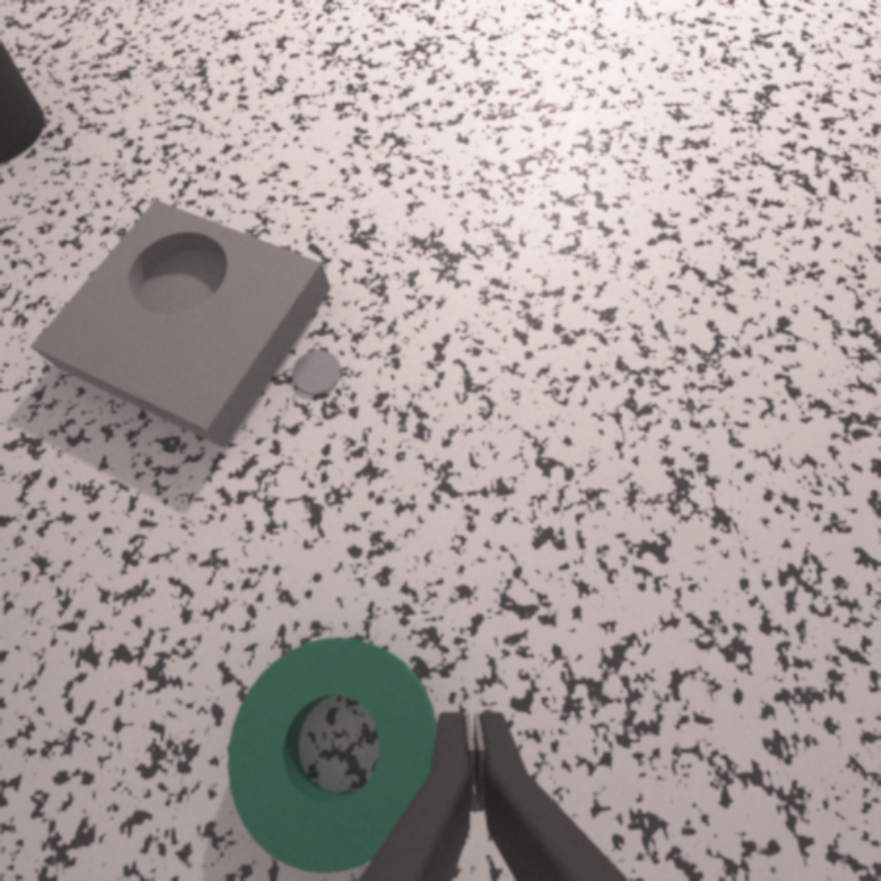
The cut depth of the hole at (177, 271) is 1.2 cm.
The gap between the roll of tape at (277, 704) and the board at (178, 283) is 9.6 cm.
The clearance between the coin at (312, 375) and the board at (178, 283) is 0.7 cm.
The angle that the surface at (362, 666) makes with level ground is 0°.
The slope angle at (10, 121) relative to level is 83°.
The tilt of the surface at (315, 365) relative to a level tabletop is 0°.
